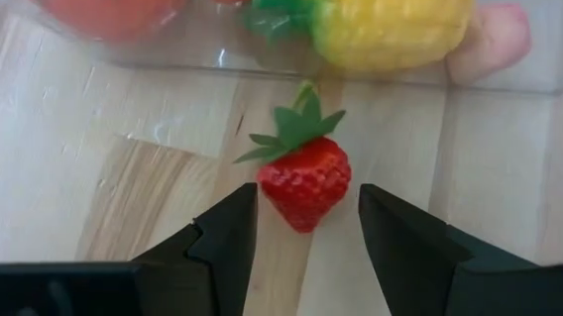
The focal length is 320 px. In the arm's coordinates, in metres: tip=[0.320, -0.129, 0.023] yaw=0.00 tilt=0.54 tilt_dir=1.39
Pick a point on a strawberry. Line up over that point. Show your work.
Strawberry: at (303, 179)
Going straight down, the gripper lands at: (309, 196)
Offset right in the image ≈ -0.003 m
Offset up in the image ≈ 0.006 m
Image right, in the arm's axes = (cos(yaw), sin(yaw)) = (cos(0.00), sin(0.00)) = (1.000, 0.000)
Image up, in the arm's axes = (-sin(yaw), cos(yaw)) = (0.000, 1.000)
Move = offset right × image right + offset up × image up = -0.003 × (1.000, 0.000) + 0.006 × (0.000, 1.000) = (-0.003, 0.006) m
Goal = tip + move = (0.320, -0.129) + (-0.003, 0.006) = (0.317, -0.123) m
Distance to move = √((-0.003)² + 0.006²) = 0.007 m
Lined up before the move (within 0.02 m)? 0.007 < 0.02, so yes
